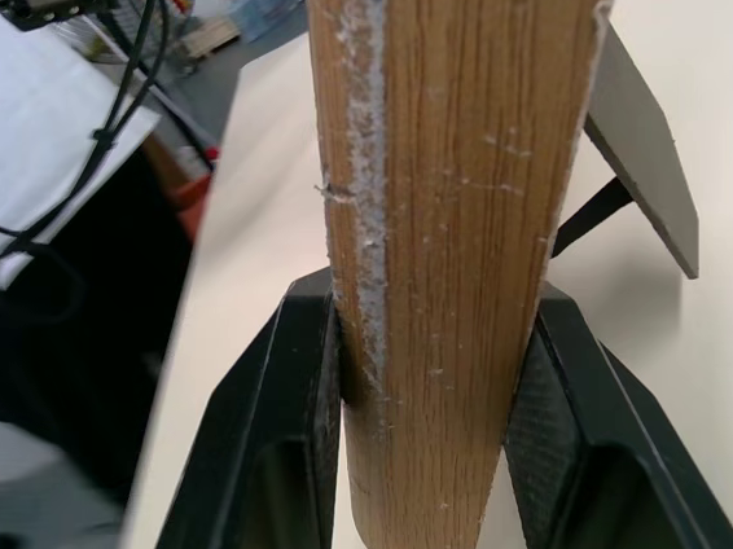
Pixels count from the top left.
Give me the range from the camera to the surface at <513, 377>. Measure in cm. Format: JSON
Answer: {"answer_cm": 7.1}
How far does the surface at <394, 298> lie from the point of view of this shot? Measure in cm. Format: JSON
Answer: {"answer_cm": 6.4}
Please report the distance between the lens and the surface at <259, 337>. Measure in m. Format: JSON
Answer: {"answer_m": 0.068}
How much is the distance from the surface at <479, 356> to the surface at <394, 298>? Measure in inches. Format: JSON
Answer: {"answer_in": 0.6}
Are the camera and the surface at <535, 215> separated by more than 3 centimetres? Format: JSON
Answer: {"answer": true}
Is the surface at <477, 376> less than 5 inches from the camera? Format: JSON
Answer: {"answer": true}
